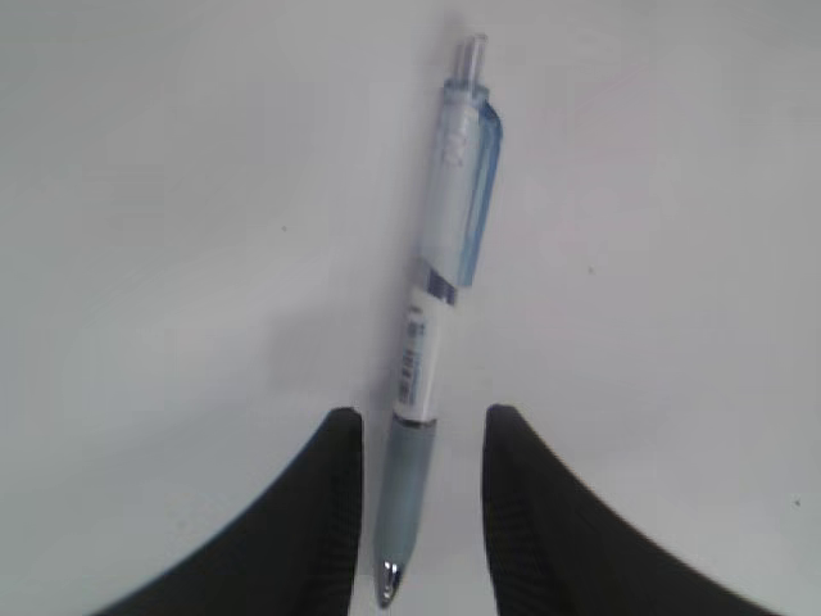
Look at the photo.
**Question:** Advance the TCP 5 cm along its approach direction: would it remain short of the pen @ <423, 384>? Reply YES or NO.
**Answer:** NO

